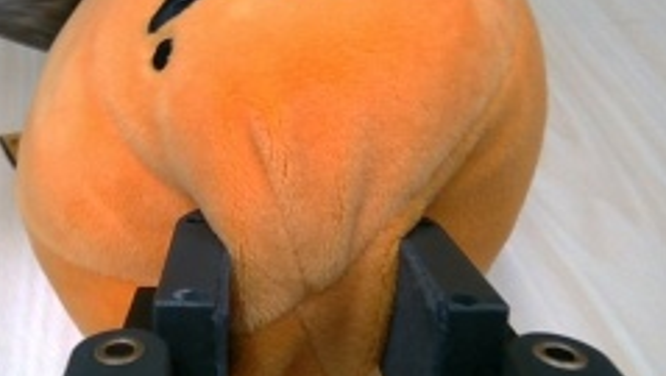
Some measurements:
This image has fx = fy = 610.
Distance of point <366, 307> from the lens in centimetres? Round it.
9
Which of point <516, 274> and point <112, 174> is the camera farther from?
point <516, 274>
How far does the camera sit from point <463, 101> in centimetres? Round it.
9
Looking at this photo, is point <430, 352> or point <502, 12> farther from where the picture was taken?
point <502, 12>
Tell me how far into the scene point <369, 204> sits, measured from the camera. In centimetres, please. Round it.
9
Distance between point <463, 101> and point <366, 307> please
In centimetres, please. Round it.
3
